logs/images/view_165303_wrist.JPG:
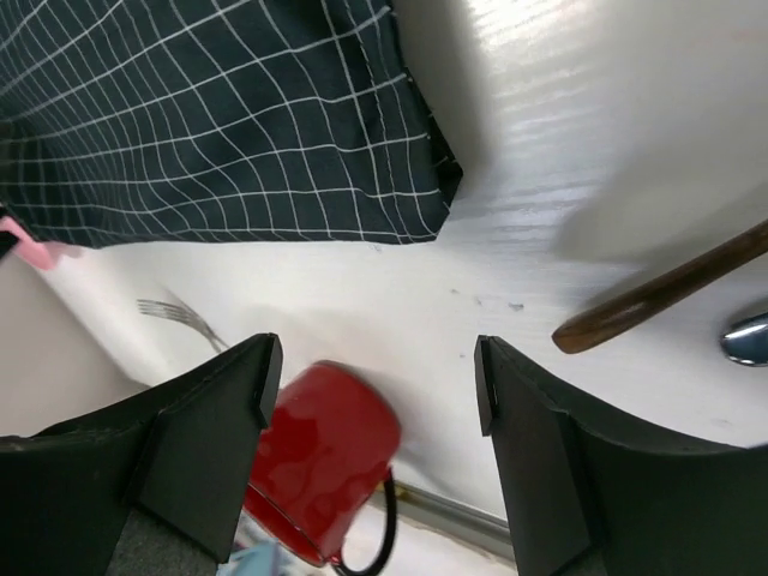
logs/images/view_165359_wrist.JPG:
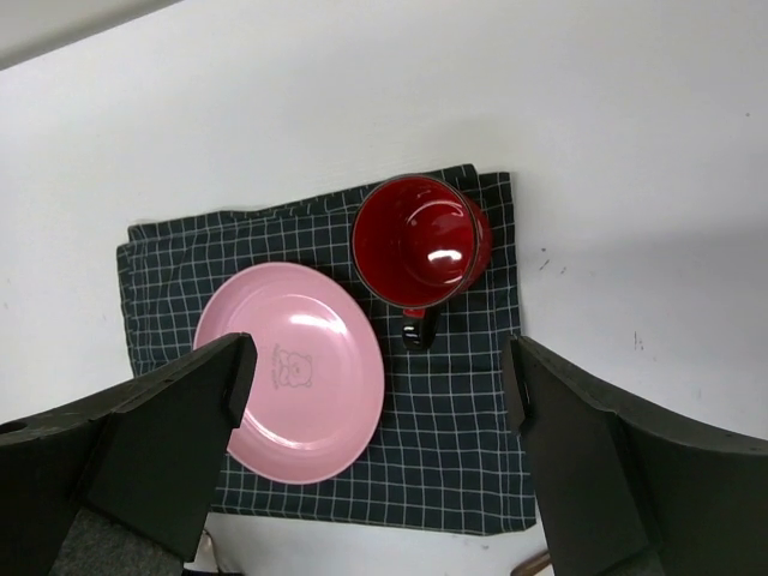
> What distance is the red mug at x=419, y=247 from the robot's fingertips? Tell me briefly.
I'd put it at 24.2 centimeters.
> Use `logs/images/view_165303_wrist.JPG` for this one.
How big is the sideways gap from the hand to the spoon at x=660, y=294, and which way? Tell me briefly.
8.3 centimeters right.
